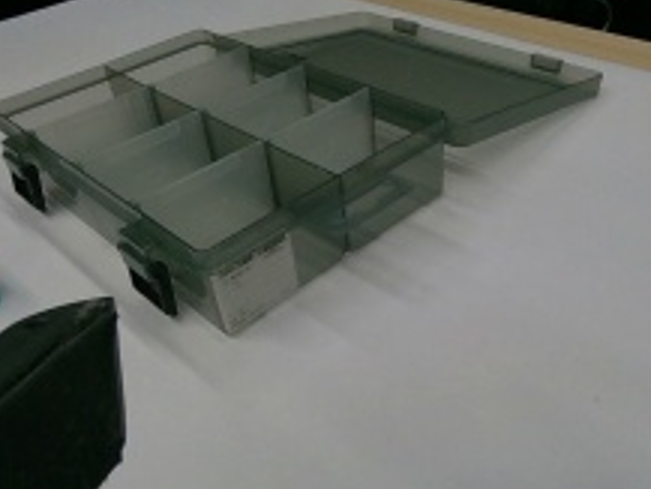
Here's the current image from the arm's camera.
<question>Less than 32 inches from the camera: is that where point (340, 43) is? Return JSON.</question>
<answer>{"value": true}</answer>
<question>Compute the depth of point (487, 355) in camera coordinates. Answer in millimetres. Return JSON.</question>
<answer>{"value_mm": 225}</answer>
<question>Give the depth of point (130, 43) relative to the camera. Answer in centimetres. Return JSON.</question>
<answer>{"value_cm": 52.5}</answer>
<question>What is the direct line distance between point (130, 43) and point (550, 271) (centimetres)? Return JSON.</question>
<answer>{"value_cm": 39.7}</answer>
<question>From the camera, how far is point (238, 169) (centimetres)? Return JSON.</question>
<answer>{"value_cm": 28.0}</answer>
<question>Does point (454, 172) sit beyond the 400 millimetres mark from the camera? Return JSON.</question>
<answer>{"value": false}</answer>
